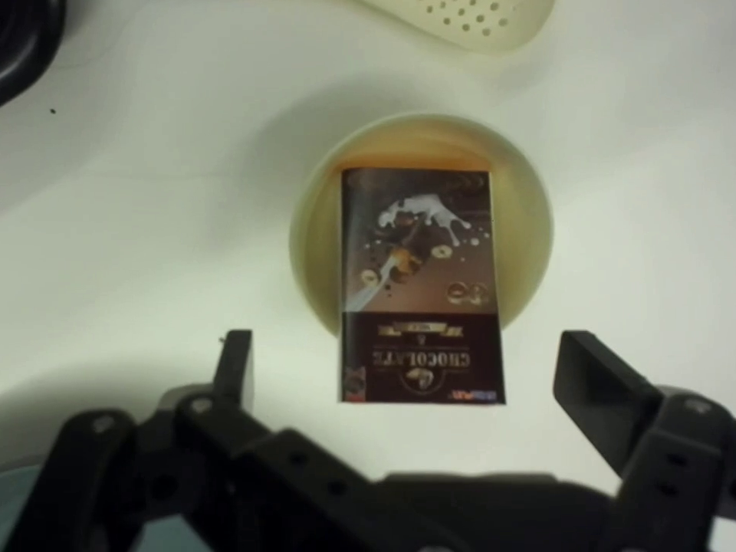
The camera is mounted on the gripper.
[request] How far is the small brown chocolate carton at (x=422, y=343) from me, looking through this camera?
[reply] About 0.160 m
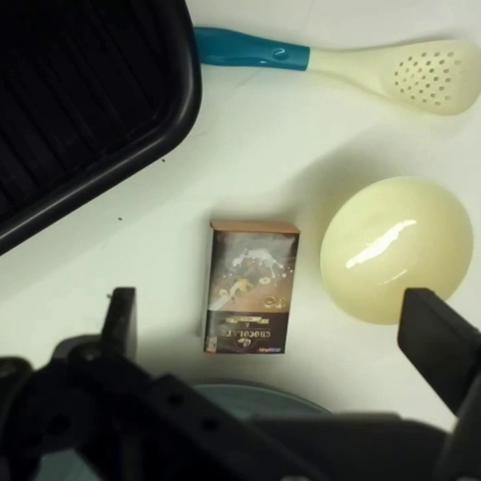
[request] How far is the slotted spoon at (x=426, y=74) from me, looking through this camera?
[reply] About 0.257 m
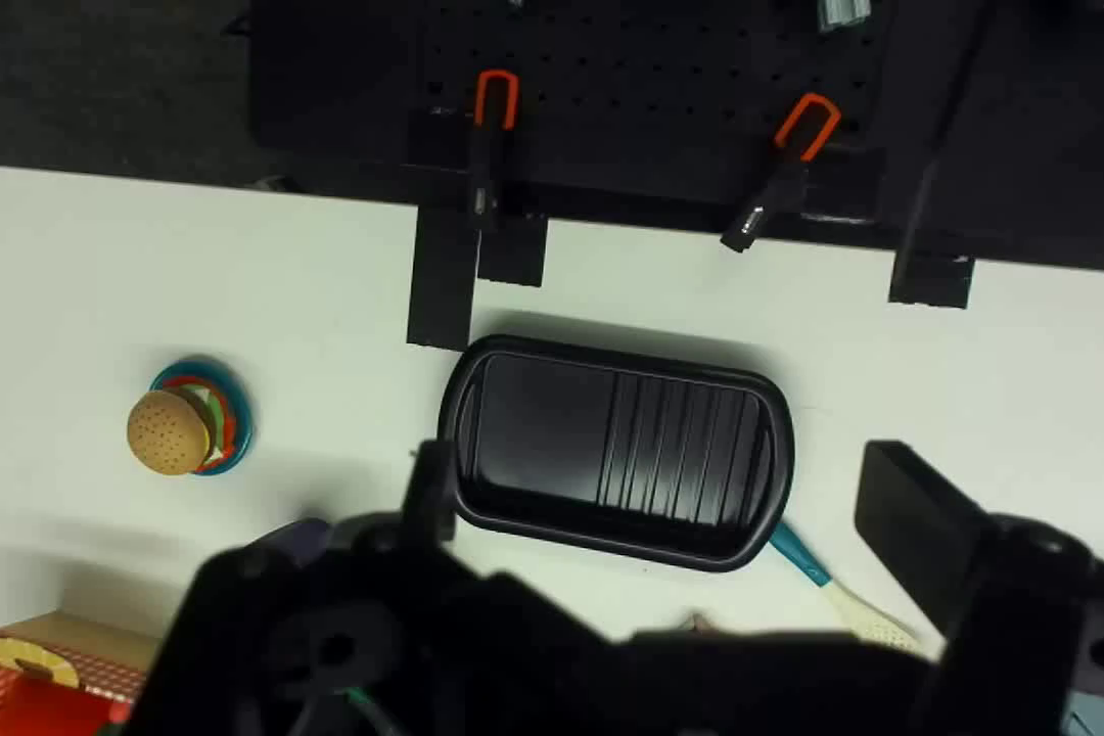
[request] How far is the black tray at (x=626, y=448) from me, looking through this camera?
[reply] About 0.578 m
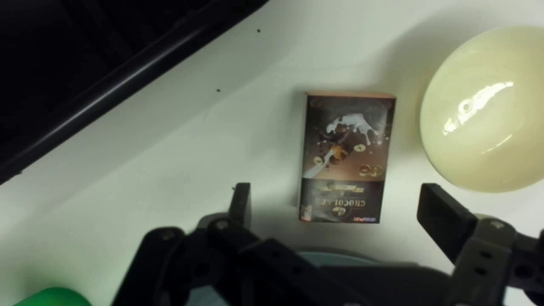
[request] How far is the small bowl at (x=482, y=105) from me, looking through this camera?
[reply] About 0.175 m
